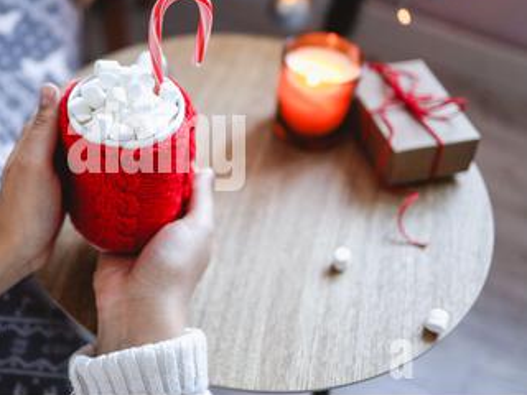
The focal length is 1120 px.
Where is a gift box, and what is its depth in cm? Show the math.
Pixel: (412, 124)
Opposite edges: (364, 69), (453, 173)
Size in pixels = √((453 − 364)² + (173 − 69)²) = 137 px
Actual size ≈ 10.9 cm
Depth = focal length × actual size ÷ size in pixels = 1120 × 10.9 ÷ 137 = 89.1 cm
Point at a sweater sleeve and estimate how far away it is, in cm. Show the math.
Pixel: (144, 369)
Opposite edges: (69, 377), (206, 362)
Size in pixels = √((206 − 69)² + (377 − 362)²) = 138 px
Actual size ≈ 9.0 cm
Depth = focal length × actual size ÷ size in pixels = 1120 × 9.0 ÷ 138 = 73.0 cm
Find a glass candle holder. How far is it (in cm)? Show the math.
Pixel: (317, 86)
Opposite edges: (300, 142), (331, 33)
Size in pixels = √((331 − 300)² + (142 − 33)²) = 113 px
Actual size ≈ 9.3 cm
Depth = focal length × actual size ÷ size in pixels = 1120 × 9.3 ÷ 113 = 92.2 cm
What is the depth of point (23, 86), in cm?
99.8
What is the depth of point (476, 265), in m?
0.852
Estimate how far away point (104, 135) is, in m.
0.732
